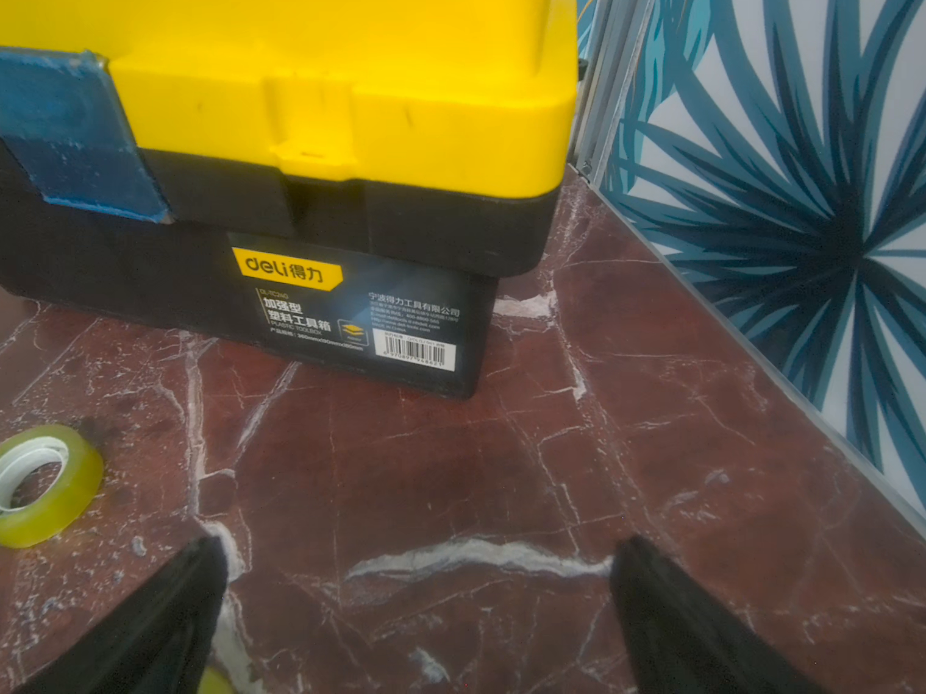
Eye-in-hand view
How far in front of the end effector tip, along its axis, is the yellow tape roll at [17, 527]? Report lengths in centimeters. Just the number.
5.6
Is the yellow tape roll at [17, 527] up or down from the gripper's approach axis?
down
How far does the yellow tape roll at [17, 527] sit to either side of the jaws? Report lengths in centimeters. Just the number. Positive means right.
-17.2
